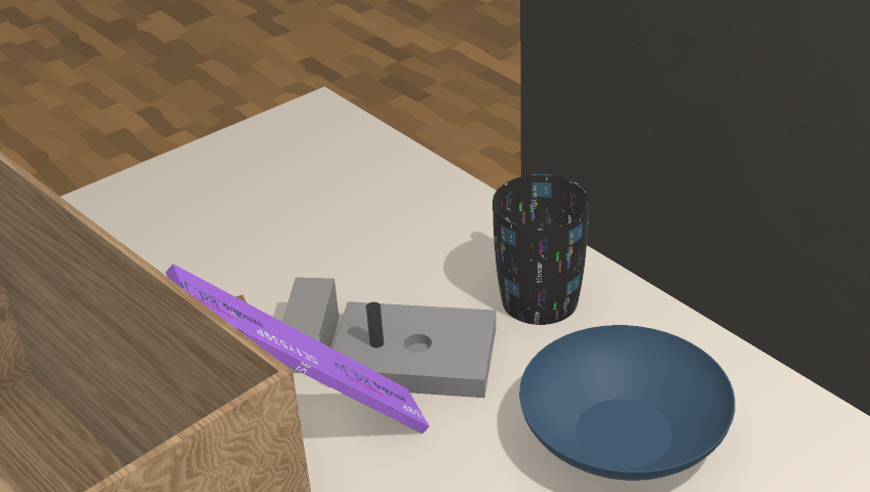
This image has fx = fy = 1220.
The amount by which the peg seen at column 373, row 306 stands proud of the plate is 3.7cm.
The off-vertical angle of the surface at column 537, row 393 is 43°.
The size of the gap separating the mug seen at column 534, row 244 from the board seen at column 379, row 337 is 1.6cm.
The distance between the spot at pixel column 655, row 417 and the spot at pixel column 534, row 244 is 16.0cm.
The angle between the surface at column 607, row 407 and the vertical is 90°.
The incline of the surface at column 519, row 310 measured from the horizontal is 82°.
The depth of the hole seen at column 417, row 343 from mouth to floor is 1.0cm.
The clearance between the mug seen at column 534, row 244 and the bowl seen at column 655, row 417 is 5.5cm.
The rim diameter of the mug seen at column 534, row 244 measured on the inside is 7.4cm.
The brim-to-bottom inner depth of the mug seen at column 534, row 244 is 9.9cm.
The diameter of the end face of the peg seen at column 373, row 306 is 1.1cm.
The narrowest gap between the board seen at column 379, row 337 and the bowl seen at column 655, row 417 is 3.8cm.
